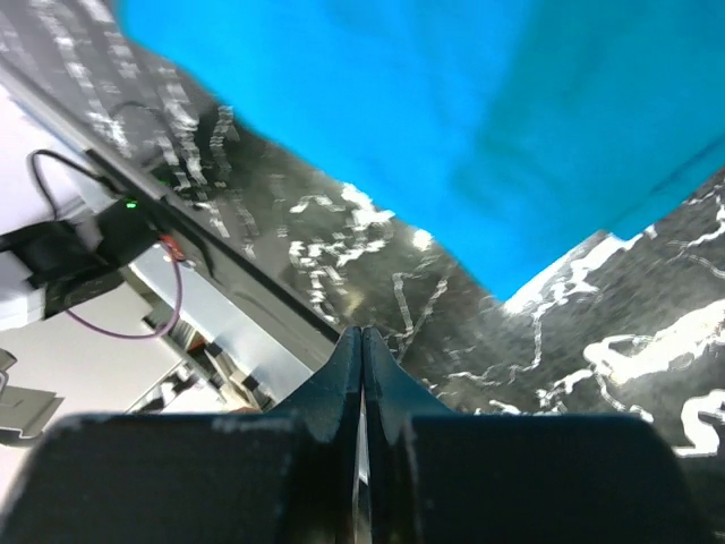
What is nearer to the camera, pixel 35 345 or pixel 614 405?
pixel 614 405

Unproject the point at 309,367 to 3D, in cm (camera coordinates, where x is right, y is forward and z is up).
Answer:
(-6.7, 51.8, -10.6)

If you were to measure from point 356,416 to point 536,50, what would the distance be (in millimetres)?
95

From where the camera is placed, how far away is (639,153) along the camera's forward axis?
11.0 cm

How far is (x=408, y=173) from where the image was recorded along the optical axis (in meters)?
0.165

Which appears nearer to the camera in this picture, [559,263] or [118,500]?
[118,500]

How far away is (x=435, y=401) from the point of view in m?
0.084

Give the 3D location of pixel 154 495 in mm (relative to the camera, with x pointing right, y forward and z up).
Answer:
(-15, 30, -15)

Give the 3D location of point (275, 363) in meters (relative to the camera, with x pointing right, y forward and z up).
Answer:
(-0.131, 0.639, -0.124)

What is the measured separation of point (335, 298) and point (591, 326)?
19.4cm

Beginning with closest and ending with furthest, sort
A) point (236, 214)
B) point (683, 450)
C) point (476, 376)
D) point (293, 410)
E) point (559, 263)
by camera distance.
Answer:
point (293, 410)
point (559, 263)
point (683, 450)
point (476, 376)
point (236, 214)

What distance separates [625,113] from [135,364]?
2.491m

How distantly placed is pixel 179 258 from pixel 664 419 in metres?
0.524

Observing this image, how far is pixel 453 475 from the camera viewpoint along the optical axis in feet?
0.103

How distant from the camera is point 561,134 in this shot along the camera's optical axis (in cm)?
11.9

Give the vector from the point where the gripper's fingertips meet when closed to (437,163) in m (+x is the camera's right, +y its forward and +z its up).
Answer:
(0.026, 0.004, 0.058)

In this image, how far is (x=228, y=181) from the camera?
317mm

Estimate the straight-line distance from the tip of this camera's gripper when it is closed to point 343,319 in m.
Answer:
0.204

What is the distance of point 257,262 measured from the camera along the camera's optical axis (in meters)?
0.398

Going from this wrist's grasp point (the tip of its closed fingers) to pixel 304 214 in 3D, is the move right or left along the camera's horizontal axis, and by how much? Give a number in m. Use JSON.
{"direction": "left", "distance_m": 0.037}

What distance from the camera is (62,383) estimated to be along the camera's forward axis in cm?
206.0

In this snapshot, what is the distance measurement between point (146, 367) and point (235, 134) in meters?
2.300

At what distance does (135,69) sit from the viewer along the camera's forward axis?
29.1 centimetres

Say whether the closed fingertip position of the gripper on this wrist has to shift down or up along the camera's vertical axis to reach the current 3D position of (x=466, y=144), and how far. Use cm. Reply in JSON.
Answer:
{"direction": "up", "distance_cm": 6.1}

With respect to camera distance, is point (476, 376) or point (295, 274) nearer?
point (476, 376)

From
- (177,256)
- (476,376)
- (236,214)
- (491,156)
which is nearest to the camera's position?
(491,156)

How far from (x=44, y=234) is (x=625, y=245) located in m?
0.486
